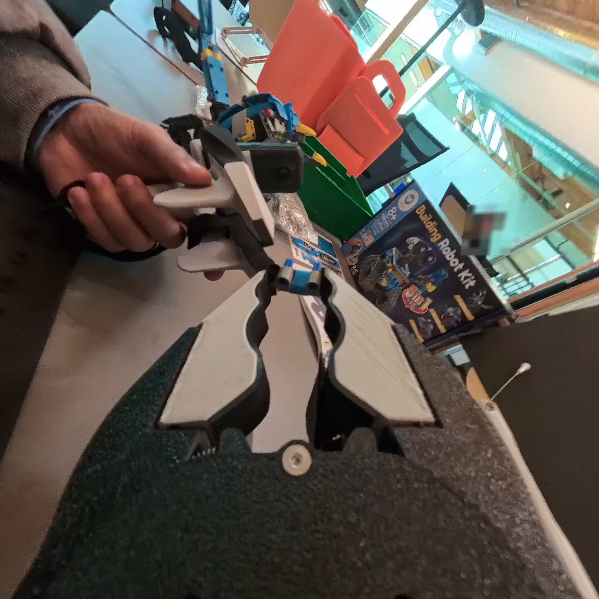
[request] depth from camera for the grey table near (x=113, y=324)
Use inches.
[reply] about 7.9 inches
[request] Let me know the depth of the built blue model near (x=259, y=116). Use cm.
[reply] about 31.5 centimeters
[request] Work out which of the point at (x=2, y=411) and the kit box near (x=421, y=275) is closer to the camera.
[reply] the point at (x=2, y=411)
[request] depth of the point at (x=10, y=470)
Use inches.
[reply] about 5.2 inches
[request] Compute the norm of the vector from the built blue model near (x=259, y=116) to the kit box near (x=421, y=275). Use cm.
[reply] about 37.9 centimeters
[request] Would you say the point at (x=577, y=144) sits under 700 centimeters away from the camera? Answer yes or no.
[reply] yes
